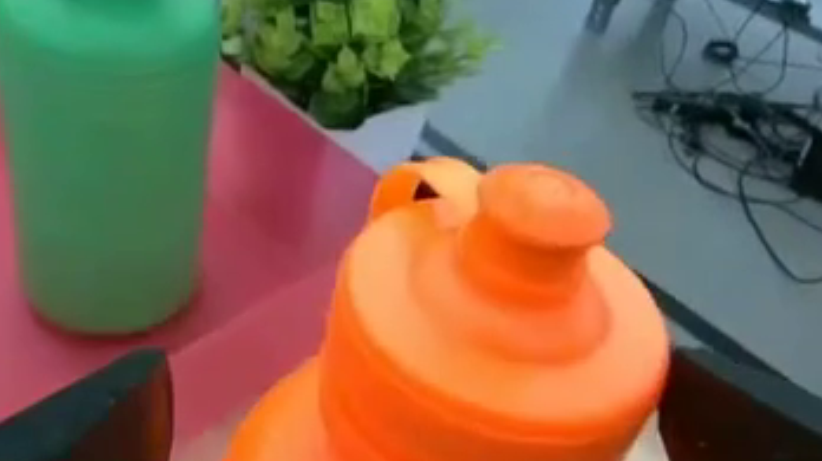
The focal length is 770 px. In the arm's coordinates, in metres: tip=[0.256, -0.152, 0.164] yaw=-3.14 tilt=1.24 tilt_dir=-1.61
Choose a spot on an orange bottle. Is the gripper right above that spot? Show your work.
Orange bottle: at (454, 431)
Spot straight below the gripper: (412, 377)
Error right in the image ≈ 0.000 m
Error up in the image ≈ -0.020 m
Image right, in the arm's axes = (cos(yaw), sin(yaw)) = (cos(-3.14), sin(-3.14)) = (-1.000, -0.002)
Image up, in the arm's axes = (-sin(yaw), cos(yaw)) = (0.002, -1.000)
Move = error right × image right + error up × image up = 0.000 × (-1.000, -0.002) + (-0.020) × (0.002, -1.000) = (0.000, 0.020) m
Target = tip + move = (0.256, -0.152) + (0.000, 0.020) = (0.256, -0.132) m
Length of the move = √(0.000² + 0.020²) = 0.02000 m
Lined up (within 0.02 m)? 0.02000 ≥ 0.02, so no
